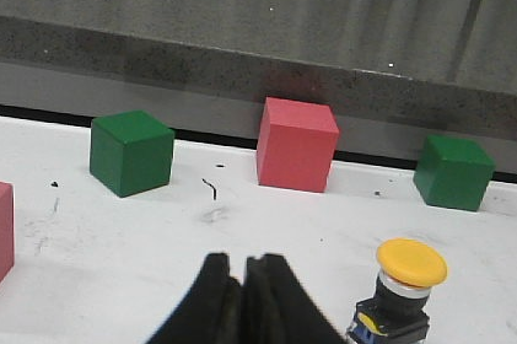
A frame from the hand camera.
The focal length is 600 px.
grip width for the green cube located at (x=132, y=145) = 6.6 cm.
